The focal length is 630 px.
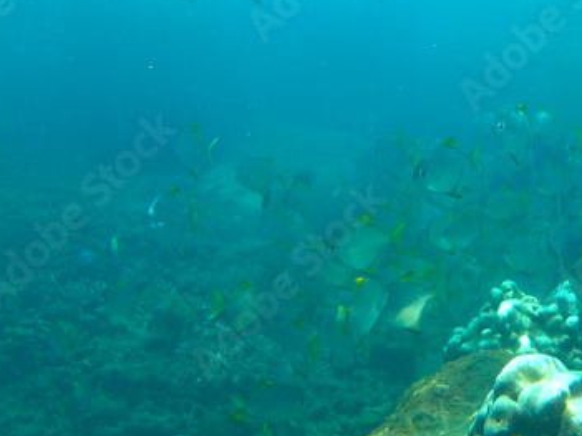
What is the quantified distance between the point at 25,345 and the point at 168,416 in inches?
110

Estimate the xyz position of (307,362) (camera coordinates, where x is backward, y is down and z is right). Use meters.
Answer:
(-7.17, 1.57, 0.26)

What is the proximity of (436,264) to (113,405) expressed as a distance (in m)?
4.17

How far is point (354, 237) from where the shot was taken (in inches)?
226

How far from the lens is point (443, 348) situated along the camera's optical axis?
7.48 m

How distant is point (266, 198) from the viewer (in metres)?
8.25

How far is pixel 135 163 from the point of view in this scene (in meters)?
20.4

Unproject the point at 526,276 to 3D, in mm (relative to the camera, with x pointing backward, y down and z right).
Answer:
(-9410, 923, 3716)

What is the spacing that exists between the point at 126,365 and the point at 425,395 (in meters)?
4.72

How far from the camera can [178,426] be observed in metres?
7.89

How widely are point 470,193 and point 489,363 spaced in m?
3.89

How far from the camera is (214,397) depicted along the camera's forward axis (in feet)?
27.1

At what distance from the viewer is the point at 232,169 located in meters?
20.2

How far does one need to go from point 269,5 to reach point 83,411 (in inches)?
1183

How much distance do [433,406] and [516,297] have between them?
3365mm

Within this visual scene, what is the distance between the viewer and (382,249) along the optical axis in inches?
227

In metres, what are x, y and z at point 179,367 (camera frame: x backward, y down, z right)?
(-8.81, 1.90, -1.28)

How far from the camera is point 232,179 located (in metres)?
18.8
